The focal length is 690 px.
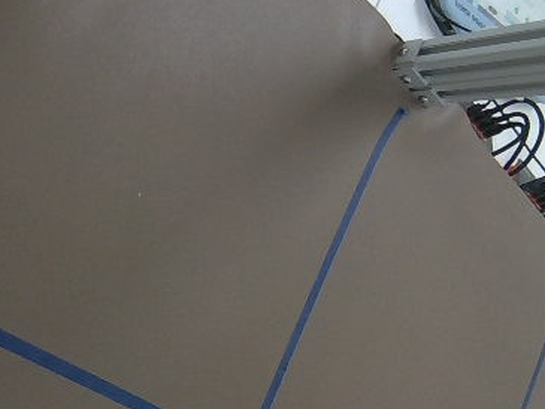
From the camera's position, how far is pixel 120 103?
0.48 m

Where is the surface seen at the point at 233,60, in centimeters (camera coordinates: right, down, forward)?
(-3.1, -11.3, 54.6)

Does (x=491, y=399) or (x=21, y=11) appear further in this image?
(x=491, y=399)

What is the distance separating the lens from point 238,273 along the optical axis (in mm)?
558

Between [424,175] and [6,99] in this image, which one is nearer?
[6,99]

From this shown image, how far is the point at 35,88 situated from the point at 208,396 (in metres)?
0.27

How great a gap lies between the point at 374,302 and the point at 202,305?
0.660 feet

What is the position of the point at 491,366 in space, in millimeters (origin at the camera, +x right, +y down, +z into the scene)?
(248, 184, 807)

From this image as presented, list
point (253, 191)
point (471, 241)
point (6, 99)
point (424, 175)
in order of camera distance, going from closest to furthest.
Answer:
point (6, 99)
point (253, 191)
point (424, 175)
point (471, 241)

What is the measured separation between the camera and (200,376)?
53.9cm

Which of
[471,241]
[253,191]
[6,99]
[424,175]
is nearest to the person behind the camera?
[6,99]

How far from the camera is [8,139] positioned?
430 mm

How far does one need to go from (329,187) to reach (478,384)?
1.075ft

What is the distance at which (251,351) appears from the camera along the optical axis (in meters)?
0.57

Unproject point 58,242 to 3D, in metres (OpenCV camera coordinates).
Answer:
(-0.144, 0.026, 0.456)

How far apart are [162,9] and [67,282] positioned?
207 mm

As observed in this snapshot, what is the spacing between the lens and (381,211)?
66.8cm

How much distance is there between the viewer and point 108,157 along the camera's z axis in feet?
1.57

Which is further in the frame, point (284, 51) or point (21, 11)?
point (284, 51)

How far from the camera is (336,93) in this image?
24.46 inches

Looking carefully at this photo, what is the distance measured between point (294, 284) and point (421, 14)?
1.376 ft

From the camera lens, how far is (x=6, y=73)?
428 mm

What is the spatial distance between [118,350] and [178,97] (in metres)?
0.19
